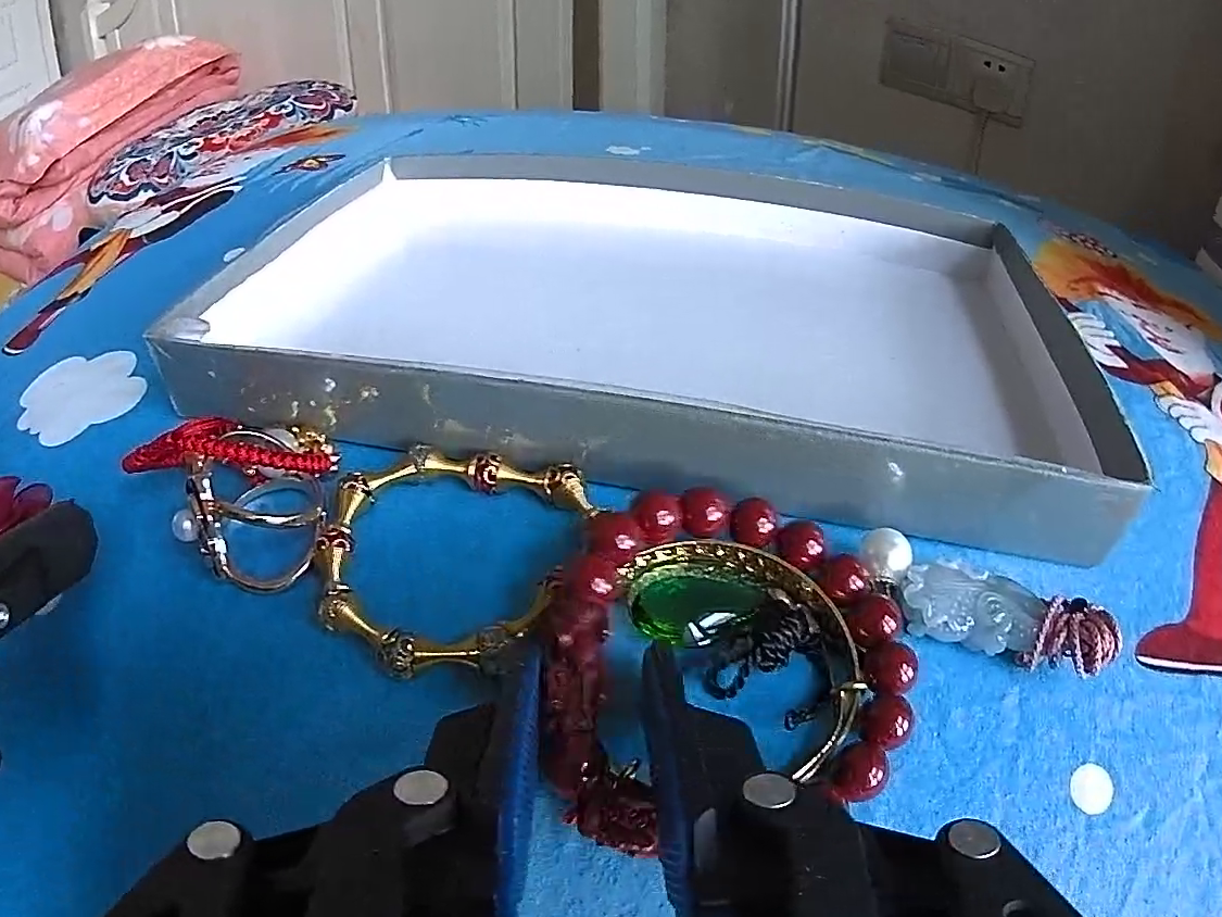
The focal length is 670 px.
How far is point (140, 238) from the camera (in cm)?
33.5
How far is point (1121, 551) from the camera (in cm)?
14.9
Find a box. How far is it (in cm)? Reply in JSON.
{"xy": [848, 356], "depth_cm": 20.8}
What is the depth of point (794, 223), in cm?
26.1
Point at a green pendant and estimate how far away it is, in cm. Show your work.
Location: (679, 612)
Edge pixels: (629, 611), (753, 611)
Apparent size = 753 - 629 = 124 px
Physical size ≈ 2.5 cm
Distance from the camera = focal length * physical size / apparent size = 670 * 2.5 / 124 = 13.5 cm
